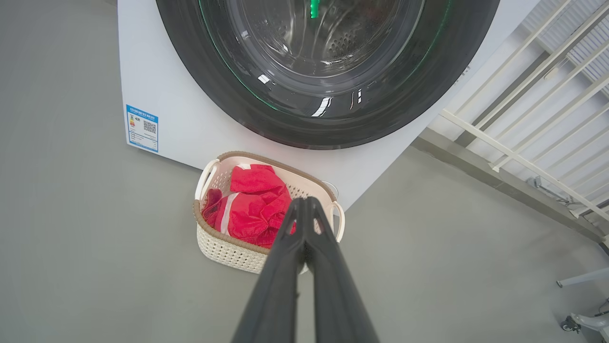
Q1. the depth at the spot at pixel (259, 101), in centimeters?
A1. 40.9 centimeters

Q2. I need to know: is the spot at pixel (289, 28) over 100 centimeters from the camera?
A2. no

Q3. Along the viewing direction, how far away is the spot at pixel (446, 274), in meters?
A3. 0.727 meters

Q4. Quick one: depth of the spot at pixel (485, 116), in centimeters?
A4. 141.7 centimeters

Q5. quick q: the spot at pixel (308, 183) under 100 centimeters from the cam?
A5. yes

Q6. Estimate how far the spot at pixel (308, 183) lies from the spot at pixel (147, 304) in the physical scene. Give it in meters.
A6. 0.381 meters

